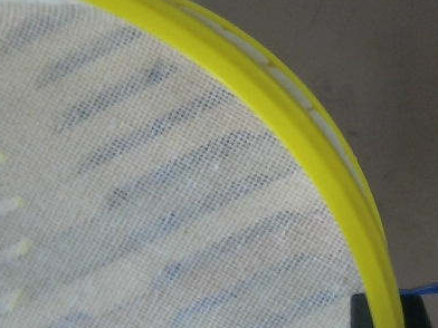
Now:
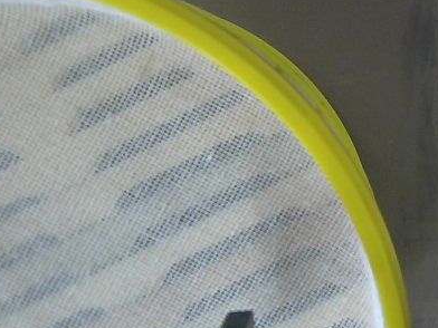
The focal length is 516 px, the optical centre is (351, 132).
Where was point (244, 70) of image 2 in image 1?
moved
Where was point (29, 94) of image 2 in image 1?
out of view
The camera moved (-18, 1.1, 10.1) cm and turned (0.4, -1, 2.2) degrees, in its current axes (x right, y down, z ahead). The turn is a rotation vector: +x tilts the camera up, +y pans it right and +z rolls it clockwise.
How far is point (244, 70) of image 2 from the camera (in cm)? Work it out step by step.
Match in image 1: it moved, so can't triangulate
Estimated depth ≈ 12.2 cm
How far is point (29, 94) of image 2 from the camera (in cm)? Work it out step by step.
Match in image 1: out of view, so can't triangulate
Estimated depth ≈ 15.5 cm
